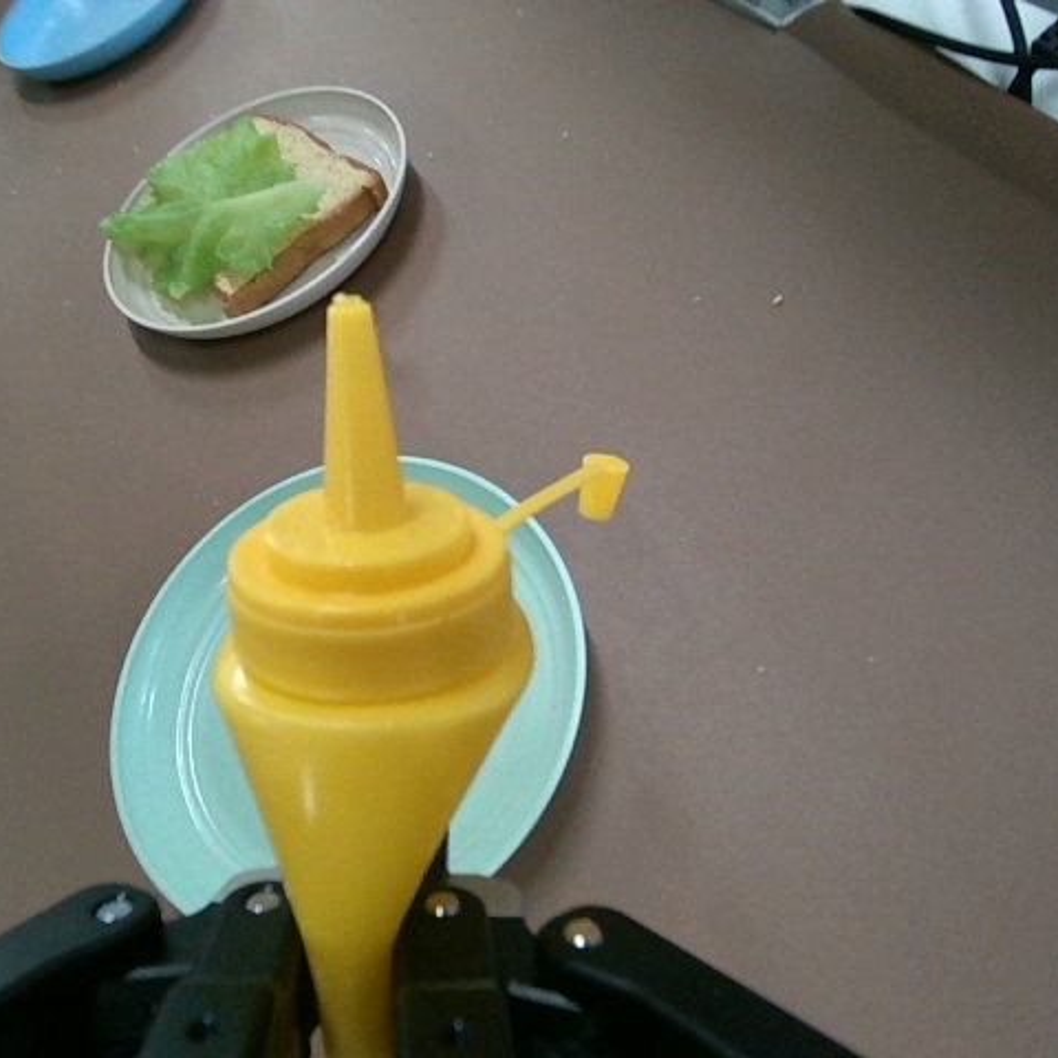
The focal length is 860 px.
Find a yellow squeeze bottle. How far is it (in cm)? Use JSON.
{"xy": [373, 662], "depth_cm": 9.3}
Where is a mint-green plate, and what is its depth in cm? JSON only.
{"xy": [188, 805], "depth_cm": 33.7}
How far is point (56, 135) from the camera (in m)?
0.68
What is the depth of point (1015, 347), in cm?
33.5
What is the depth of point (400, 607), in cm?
9.3
